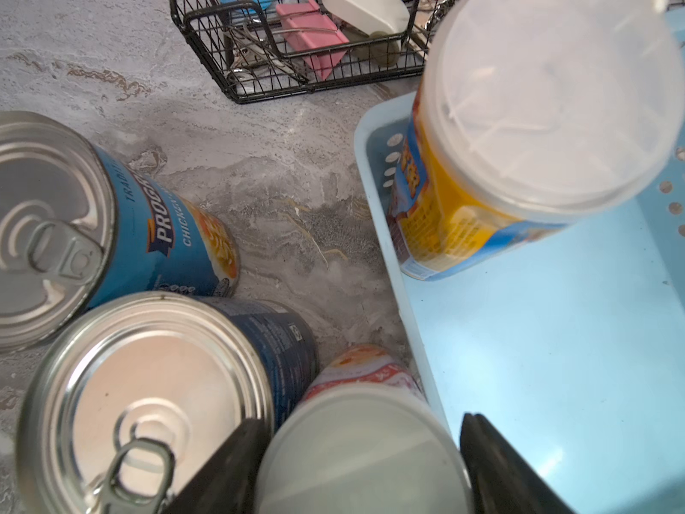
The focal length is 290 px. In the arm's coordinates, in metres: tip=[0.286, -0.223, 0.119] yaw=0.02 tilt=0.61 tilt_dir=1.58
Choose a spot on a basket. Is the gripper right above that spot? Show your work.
Basket: pixel (605, 338)
Going straight down, the gripper lands at: (362, 425)
Gap right in the picture ≈ 0.172 m
Gap up in the picture ≈ 0.016 m
Picture right, in the arm's axes = (cos(yaw), sin(yaw)) = (cos(0.02), sin(0.02)) = (1.000, 0.020)
Picture up, in the arm's axes = (-sin(yaw), cos(yaw)) = (-0.020, 1.000)
Move = gap right * picture right + gap up * picture up = 0.172 * (1.000, 0.020) + 0.016 * (-0.020, 1.000) = (0.172, 0.019) m
Target = tip + move = (0.286, -0.223) + (0.172, 0.019) = (0.458, -0.204) m
Distance to move = sqrt(0.172^2 + 0.019^2) = 0.173 m
Lined up (within 0.02 m)? 0.173 >= 0.02, so no
